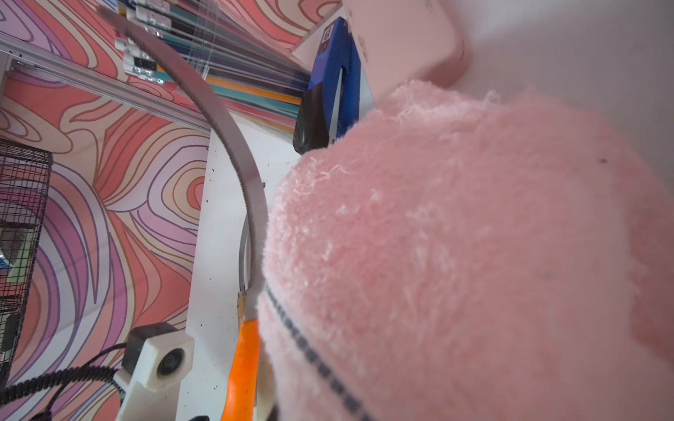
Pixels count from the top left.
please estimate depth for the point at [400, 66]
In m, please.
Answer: 0.184
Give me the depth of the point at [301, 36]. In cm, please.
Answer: 38.7
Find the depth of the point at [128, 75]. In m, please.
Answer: 0.536
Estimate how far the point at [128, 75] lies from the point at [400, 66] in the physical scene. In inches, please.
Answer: 25.3
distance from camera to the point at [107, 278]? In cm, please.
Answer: 54.4
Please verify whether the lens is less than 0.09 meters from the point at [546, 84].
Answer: nope
